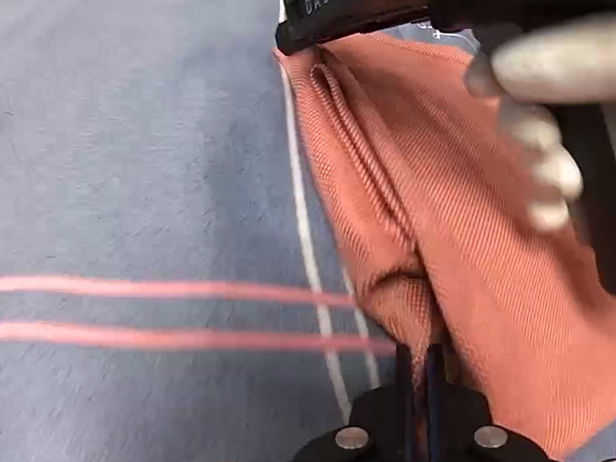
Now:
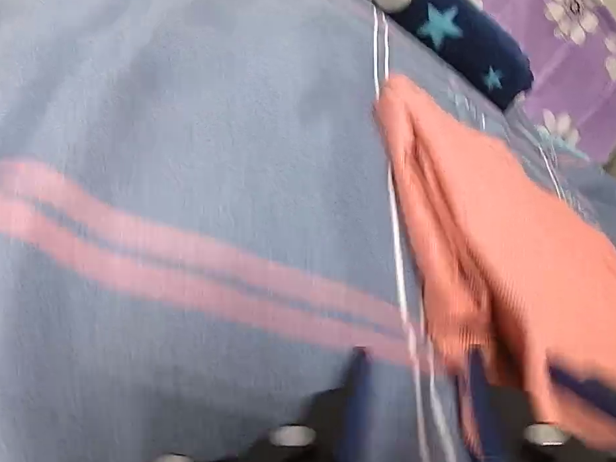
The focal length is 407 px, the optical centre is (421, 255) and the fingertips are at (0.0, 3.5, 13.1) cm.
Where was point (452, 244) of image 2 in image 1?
[368, 179]
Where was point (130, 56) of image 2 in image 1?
out of view
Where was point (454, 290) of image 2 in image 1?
[376, 239]
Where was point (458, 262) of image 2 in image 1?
[379, 199]
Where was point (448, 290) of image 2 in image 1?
[366, 241]
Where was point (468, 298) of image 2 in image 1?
[392, 239]
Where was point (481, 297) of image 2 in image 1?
[407, 233]
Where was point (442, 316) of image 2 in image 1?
[366, 278]
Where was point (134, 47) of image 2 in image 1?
out of view
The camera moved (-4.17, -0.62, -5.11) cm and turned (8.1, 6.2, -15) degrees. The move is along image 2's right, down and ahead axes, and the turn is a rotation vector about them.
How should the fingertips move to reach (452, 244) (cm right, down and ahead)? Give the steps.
Same point in image 1: (368, 179)
Lens distortion: small
Without the rotation = (368, 179) rotated by (-8.1, -6.2, 15) degrees = (338, 219)
Parallax in x = 338 - 452 = -114 px
Pixels from centre = 338 - 421 = -83 px
Depth = (focal length · move right - pixels from centre · move ahead) / parallax = (407 · (-4.17) - (-83) · (-5.11)) / (-114) = (-1697.19 - 424.13) / (-114) = -2121.32 / (-114) = 18.6 cm
Right of the camera = (x - centre x) · depth / focal length = (452 - 421) · 18.6 / 407 = 1.4 cm
Down from the camera = (y - centre y) · depth / focal length = (244 - 255) · 18.6 / 407 = -0.5 cm
Offset = (right, down, depth) - fingertips = (1.4, -0.5, 18.6) - (0.0, 3.5, 13.1) = (1.4, -4.0, 5.5) cm
Between the fingers? no
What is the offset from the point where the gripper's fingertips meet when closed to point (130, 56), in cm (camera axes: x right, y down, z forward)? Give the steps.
Same point in image 1: out of view, so can't triangulate
Depth ≈ 11.9 cm
Right of the camera ≈ -11.9 cm
Down from the camera ≈ -8.1 cm
Offset = (right, down, depth) - fingertips = (-11.9, -8.1, 11.9) - (0.0, 3.5, 13.1) = (-11.9, -11.6, -1.2) cm
Between the fingers? no
